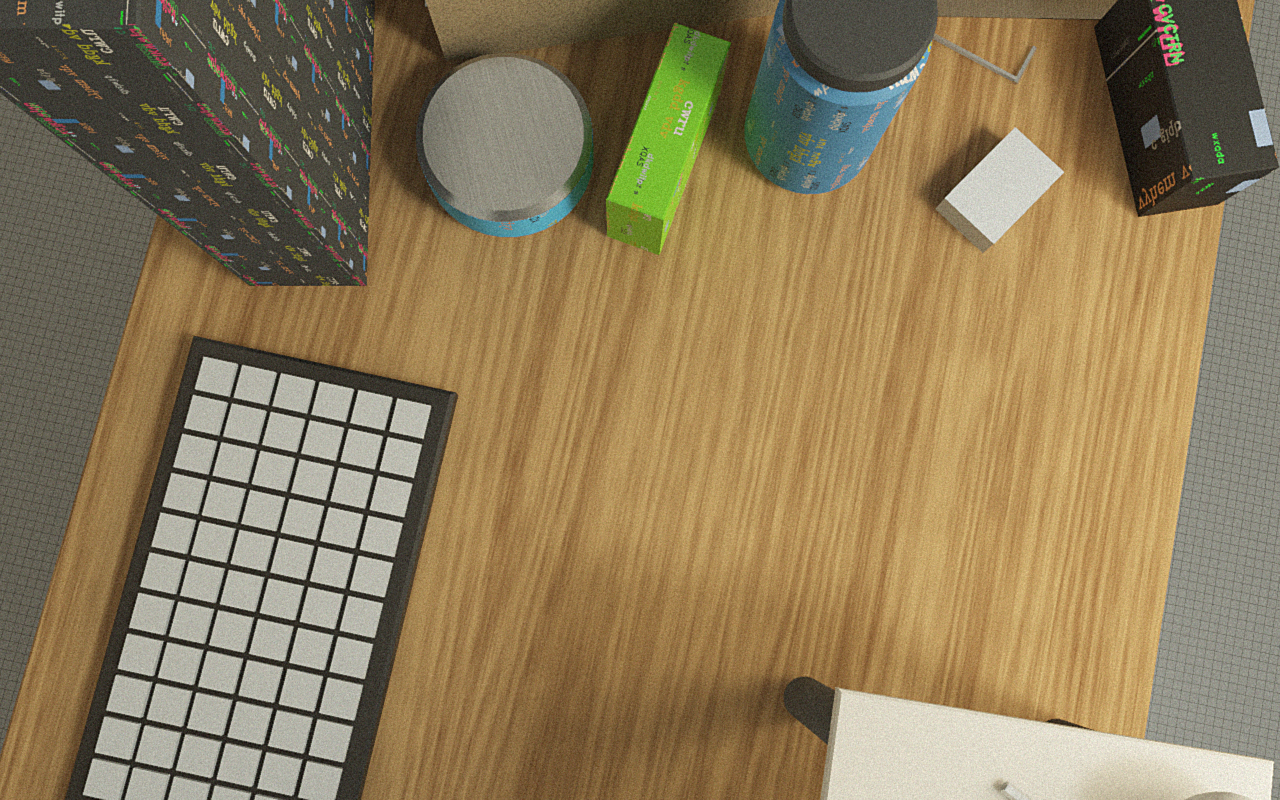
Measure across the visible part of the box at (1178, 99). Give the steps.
Real size: about 6.7 cm
Endpoints: (1114, 114), (1257, 81)
Size in the image = sqrt((1257 - 1114)^2 + (114 - 81)^2) = 147 px
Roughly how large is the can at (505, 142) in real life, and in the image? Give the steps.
Real size: about 8.8 cm
Endpoints: (505, 53), (505, 236)
Size in the image = 236 - 53 = 183 px
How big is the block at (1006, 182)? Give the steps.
Real size: about 5.6 cm
Endpoints: (959, 230), (1039, 150)
Size in the image = sqrt((1039 - 959)^2 + (230 - 150)^2) = 113 px
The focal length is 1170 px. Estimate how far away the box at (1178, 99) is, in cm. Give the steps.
Depth = focal length * real size / size in the image = 1170 * 6.7 / 147 = 53.3 cm
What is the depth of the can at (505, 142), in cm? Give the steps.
Depth = focal length * real size / size in the image = 1170 * 8.8 / 183 = 56.3 cm
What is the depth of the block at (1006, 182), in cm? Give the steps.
Depth = focal length * real size / size in the image = 1170 * 5.6 / 113 = 58.0 cm
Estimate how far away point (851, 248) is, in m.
0.589
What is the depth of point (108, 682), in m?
0.538
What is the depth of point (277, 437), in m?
0.552
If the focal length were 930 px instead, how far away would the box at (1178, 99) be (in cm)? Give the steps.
Depth = focal length * real size / size in the image = 930 * 6.7 / 147 = 42.4 cm
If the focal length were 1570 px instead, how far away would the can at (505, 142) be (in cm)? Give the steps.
Depth = focal length * real size / size in the image = 1570 * 8.8 / 183 = 75.5 cm
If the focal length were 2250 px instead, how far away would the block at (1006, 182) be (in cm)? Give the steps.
Depth = focal length * real size / size in the image = 2250 * 5.6 / 113 = 111.5 cm
